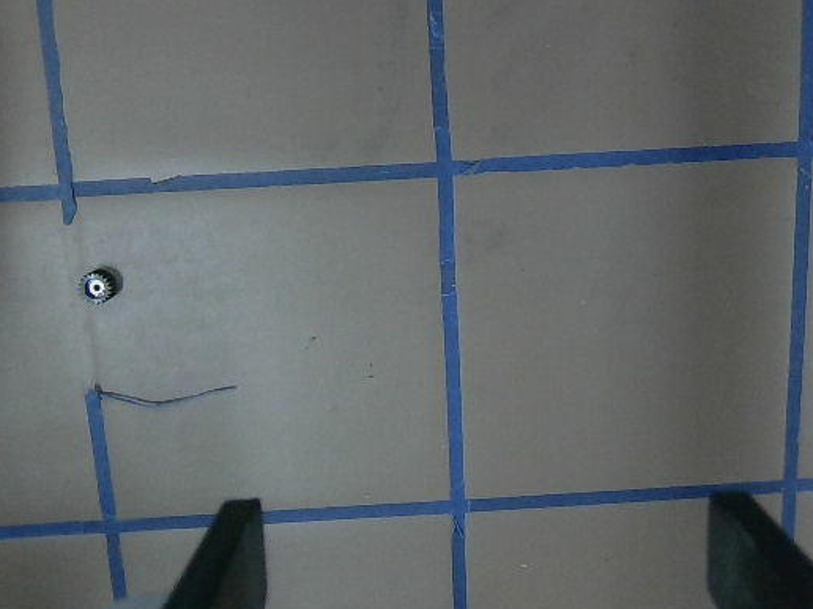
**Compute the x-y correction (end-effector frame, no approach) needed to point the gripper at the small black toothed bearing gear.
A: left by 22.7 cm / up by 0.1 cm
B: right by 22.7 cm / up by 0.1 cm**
A

